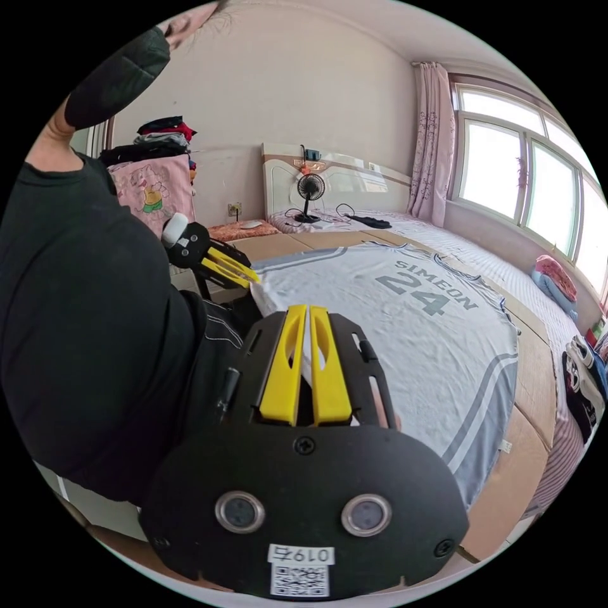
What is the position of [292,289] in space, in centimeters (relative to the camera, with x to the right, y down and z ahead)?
(-3.4, -5.1, 49.0)

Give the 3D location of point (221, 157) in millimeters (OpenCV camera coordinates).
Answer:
(-781, -1408, 1195)

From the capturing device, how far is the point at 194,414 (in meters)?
0.18

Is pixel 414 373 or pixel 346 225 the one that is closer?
pixel 414 373

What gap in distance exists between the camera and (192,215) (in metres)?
0.96

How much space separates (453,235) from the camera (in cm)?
185.7

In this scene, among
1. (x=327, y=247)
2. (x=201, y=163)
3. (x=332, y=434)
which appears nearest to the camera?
(x=332, y=434)

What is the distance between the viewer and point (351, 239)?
99.6cm

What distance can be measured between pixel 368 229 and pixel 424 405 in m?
1.45

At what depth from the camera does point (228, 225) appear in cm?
141.3

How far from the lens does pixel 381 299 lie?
469 millimetres

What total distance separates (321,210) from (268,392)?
1993 millimetres

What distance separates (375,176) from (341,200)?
28.49 inches

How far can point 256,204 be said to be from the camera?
1.60 metres

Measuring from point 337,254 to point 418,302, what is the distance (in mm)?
381

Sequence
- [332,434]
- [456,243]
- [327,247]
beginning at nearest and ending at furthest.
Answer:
1. [332,434]
2. [327,247]
3. [456,243]

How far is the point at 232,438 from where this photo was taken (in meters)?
0.04

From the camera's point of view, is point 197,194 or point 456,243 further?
point 456,243

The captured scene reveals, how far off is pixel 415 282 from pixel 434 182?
2855 mm

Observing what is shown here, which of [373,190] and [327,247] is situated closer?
[327,247]

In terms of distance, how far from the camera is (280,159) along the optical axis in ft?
4.38

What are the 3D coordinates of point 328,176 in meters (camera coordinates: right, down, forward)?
(0.255, -1.456, 1.647)

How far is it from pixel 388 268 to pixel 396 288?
0.16m
